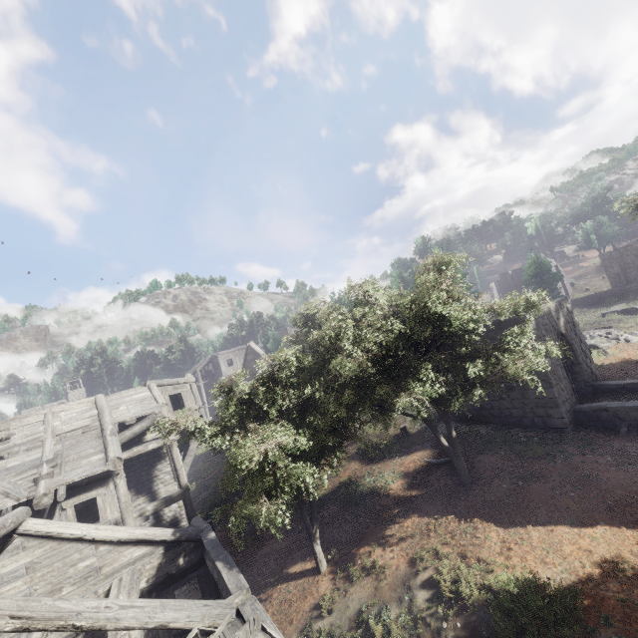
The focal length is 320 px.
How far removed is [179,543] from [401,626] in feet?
22.8

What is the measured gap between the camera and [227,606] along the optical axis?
671cm

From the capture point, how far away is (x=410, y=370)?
34.8 feet

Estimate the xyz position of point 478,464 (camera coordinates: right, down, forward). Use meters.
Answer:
(6.24, 5.69, 12.52)

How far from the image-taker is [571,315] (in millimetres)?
17062

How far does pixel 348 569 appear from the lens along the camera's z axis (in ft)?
34.4

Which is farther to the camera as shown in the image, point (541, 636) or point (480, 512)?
point (480, 512)

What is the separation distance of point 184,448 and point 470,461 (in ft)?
54.6

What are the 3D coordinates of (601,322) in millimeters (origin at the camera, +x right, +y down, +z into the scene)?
(25222, 311, 28469)

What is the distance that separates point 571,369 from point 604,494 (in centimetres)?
861

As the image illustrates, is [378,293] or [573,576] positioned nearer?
[573,576]

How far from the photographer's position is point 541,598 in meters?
7.11

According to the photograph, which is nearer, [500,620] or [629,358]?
[500,620]

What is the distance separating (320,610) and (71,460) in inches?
428

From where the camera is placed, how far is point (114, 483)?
12750 mm

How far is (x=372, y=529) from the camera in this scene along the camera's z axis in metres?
11.6

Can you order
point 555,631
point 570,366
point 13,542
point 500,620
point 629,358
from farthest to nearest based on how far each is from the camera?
1. point 629,358
2. point 570,366
3. point 13,542
4. point 500,620
5. point 555,631

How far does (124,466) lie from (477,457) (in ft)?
56.6

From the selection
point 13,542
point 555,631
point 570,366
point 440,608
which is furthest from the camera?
point 570,366

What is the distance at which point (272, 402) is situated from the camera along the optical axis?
35.4 ft

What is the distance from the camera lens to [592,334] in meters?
25.6

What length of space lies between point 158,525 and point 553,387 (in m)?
20.4

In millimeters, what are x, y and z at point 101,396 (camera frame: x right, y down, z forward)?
(-11352, 4026, 16625)
